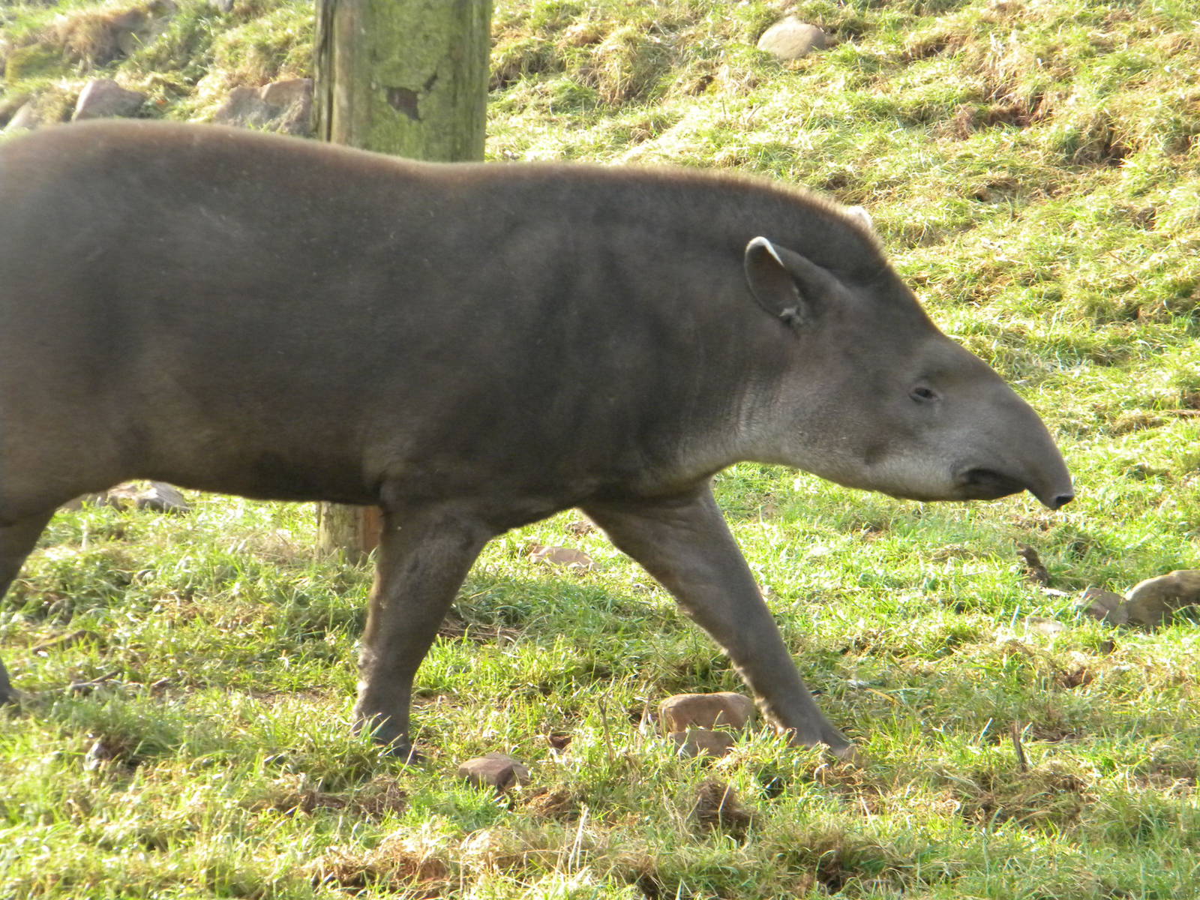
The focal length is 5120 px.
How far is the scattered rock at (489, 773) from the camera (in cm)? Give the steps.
Opposite edges: (460, 765), (528, 780)
Real span: about 10.0 cm
Span in pixels = sqrt((528 - 460)^2 + (780 - 765)^2) = 70 px
Distance = focal length * real span / span in pixels = 5120 * 10.0 / 70 = 731.4 cm
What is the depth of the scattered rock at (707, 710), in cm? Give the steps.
Opposite edges: (658, 715), (755, 710)
Real span: about 14.4 cm
Span in pixels = sqrt((755 - 658)^2 + (715 - 710)^2) = 97 px
Distance = focal length * real span / span in pixels = 5120 * 14.4 / 97 = 760.1 cm
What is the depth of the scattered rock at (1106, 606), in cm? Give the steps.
Opposite edges: (1078, 600), (1128, 616)
Real span: about 8.7 cm
Span in pixels = sqrt((1128 - 1078)^2 + (616 - 600)^2) = 52 px
Distance = focal length * real span / span in pixels = 5120 * 8.7 / 52 = 856.6 cm
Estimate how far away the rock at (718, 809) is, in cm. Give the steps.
Opposite edges: (694, 805), (752, 820)
Real span: about 8.2 cm
Span in pixels = sqrt((752 - 694)^2 + (820 - 805)^2) = 60 px
Distance = focal length * real span / span in pixels = 5120 * 8.2 / 60 = 699.7 cm
